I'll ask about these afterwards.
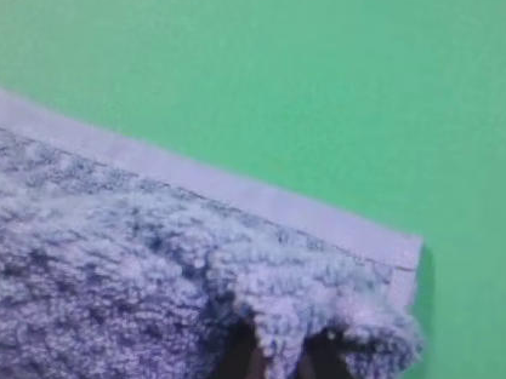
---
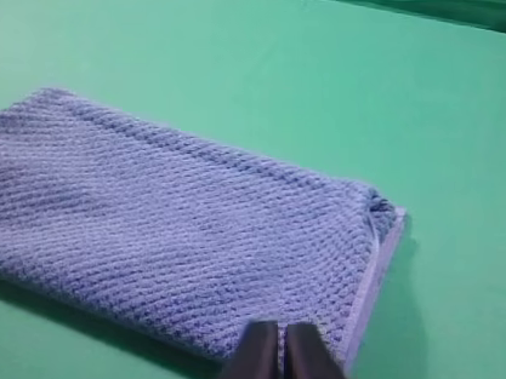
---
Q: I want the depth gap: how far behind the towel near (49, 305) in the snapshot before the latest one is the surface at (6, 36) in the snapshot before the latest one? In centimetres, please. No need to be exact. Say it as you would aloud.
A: Seven centimetres.
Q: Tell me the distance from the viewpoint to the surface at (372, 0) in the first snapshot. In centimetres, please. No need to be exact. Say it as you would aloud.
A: Twenty-two centimetres.
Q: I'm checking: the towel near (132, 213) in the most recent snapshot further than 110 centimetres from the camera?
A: No.
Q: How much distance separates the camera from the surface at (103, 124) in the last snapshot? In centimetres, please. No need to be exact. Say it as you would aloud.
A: Fifty-eight centimetres.
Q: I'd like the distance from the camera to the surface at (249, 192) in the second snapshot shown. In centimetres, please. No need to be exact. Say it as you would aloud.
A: Fifty-one centimetres.
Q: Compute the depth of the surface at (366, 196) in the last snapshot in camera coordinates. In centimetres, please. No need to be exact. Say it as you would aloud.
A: Forty-seven centimetres.
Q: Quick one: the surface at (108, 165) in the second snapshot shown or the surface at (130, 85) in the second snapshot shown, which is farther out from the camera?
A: The surface at (130, 85) in the second snapshot shown.
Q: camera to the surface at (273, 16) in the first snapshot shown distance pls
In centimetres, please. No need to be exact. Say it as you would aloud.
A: Twenty-one centimetres.
